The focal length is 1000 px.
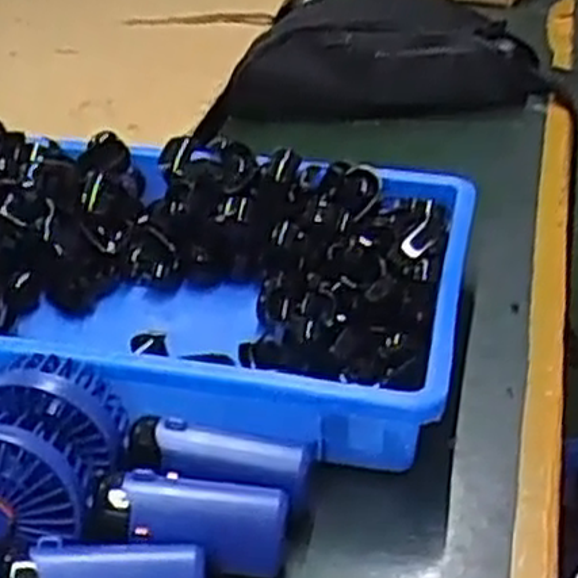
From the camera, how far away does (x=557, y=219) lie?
758mm

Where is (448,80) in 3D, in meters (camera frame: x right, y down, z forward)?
(0.141, -0.183, 0.915)

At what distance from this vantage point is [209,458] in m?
0.51

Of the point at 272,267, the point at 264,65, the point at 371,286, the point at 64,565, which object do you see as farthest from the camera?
the point at 264,65

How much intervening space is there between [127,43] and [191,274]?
477mm

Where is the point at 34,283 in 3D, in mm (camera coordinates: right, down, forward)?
(-170, -4, 663)

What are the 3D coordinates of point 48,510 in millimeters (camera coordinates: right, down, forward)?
(-115, 106, 466)

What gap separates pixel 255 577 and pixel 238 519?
0.03 meters

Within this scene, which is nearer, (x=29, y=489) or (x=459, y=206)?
(x=29, y=489)

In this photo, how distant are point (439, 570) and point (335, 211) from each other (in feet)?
0.85

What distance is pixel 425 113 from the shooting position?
0.92 metres

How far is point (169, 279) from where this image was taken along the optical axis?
667 mm

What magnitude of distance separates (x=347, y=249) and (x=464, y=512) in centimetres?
18.2

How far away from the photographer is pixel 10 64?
1101mm

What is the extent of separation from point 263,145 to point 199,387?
45.4cm

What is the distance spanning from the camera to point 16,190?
25.99 inches

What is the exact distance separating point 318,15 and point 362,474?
0.51 metres

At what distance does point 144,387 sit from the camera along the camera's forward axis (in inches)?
20.82

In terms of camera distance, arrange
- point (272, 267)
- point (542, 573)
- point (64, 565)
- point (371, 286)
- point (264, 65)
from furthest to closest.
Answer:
point (264, 65) → point (272, 267) → point (371, 286) → point (542, 573) → point (64, 565)

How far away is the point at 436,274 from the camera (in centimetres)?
58.8

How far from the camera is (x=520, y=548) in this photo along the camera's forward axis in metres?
0.51

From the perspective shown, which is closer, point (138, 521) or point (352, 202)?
point (138, 521)

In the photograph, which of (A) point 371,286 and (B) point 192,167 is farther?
(B) point 192,167
